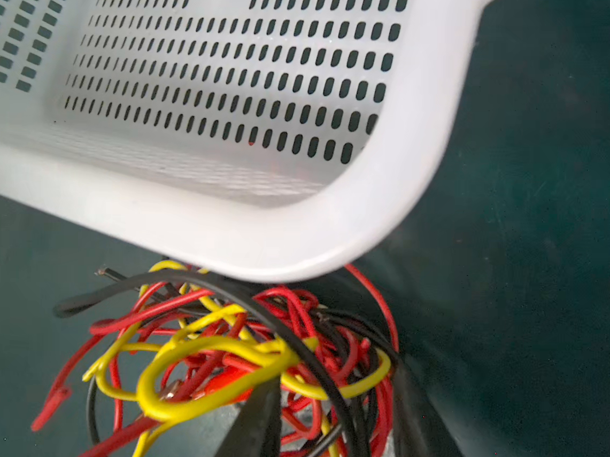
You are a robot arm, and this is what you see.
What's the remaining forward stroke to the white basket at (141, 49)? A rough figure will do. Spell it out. eight inches
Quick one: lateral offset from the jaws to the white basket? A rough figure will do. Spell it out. five inches to the left
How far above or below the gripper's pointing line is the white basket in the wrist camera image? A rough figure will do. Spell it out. two inches up
